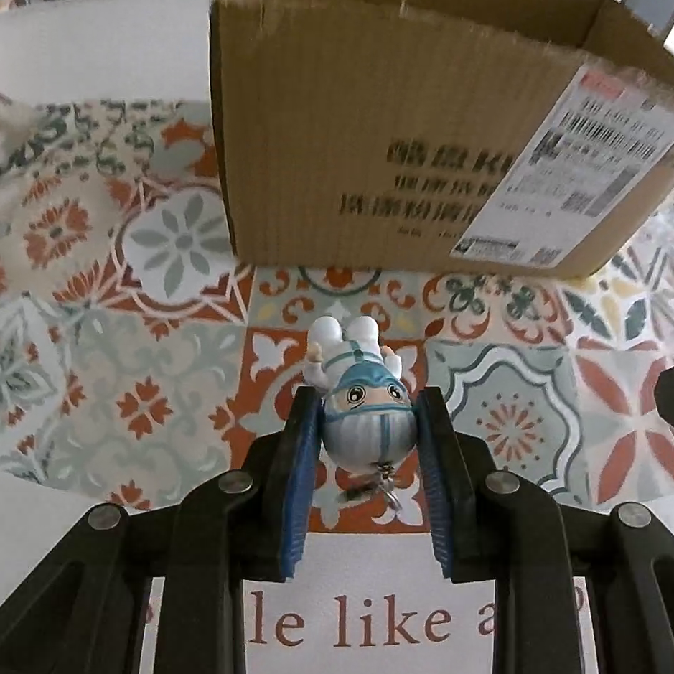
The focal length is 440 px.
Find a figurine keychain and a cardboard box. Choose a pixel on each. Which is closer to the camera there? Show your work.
Figurine keychain: at (370, 422), depth ≈ 10.1 cm
Cardboard box: at (394, 75), depth ≈ 14.8 cm
Depths: 10.1 < 14.8
Closer: figurine keychain
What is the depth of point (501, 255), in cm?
24.6
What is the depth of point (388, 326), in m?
0.238
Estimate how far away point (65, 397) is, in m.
0.184
